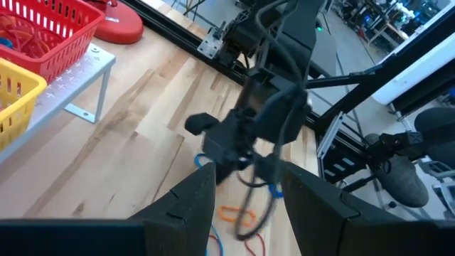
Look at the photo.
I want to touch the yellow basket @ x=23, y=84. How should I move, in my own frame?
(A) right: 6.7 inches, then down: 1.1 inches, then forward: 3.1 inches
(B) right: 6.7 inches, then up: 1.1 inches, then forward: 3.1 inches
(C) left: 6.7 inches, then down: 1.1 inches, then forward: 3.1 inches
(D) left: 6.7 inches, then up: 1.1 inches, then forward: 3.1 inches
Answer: D
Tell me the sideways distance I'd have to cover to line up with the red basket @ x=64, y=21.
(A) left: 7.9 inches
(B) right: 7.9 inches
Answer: A
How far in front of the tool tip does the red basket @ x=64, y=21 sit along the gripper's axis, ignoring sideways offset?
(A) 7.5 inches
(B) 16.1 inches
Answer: A
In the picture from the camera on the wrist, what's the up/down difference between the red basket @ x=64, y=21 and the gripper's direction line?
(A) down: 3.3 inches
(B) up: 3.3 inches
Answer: B
